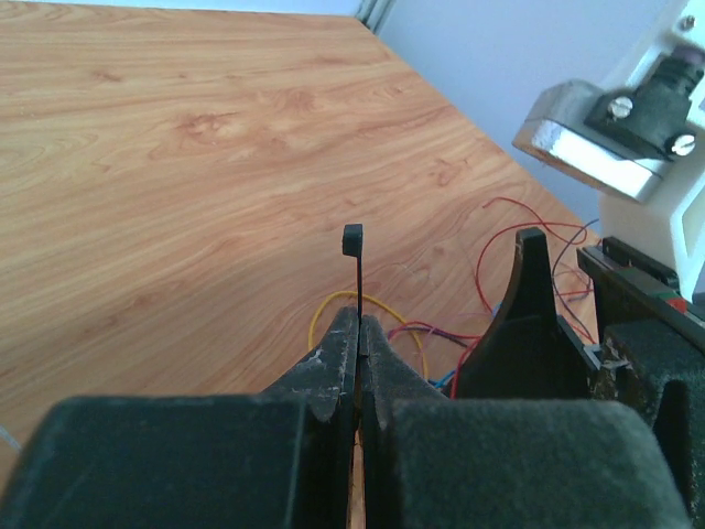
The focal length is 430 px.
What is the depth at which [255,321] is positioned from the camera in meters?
0.24

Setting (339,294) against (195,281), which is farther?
(339,294)

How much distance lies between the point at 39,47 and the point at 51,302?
0.20m

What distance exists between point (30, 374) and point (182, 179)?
5.73 inches

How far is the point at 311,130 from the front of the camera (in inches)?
14.95

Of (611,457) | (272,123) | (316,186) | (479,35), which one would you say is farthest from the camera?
(479,35)

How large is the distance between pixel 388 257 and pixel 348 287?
51 mm

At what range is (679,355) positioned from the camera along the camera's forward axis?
0.293 ft

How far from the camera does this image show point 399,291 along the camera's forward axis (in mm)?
307

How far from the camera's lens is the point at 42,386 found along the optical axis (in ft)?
0.58

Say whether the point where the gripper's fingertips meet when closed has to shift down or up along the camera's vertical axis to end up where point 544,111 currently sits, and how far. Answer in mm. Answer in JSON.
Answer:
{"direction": "up", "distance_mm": 68}

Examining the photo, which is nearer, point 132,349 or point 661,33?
point 661,33

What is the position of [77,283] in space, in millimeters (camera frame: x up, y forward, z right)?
(-7, 208, -137)

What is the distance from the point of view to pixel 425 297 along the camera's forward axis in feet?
1.04

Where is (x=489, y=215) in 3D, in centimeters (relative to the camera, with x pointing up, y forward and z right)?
(5.3, 43.2, 13.1)

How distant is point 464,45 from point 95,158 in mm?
517

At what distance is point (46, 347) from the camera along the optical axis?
185mm

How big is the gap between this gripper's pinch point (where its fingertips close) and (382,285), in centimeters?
15.4

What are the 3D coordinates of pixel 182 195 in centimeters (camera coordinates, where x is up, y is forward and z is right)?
(4.6, 27.0, -11.2)

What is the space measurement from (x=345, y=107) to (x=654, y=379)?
40.1cm

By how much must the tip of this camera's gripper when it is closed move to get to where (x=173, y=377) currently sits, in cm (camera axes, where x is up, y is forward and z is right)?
(-3.3, 5.2, -8.7)

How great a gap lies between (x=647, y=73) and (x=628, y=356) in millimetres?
78

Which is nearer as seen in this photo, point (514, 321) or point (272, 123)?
point (514, 321)

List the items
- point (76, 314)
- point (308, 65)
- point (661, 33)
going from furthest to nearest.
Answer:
point (308, 65) → point (76, 314) → point (661, 33)

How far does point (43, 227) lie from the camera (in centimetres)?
21.6

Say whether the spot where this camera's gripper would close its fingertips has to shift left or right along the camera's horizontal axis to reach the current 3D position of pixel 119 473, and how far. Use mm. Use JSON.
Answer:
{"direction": "left", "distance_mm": 16}

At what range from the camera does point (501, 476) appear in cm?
3.0
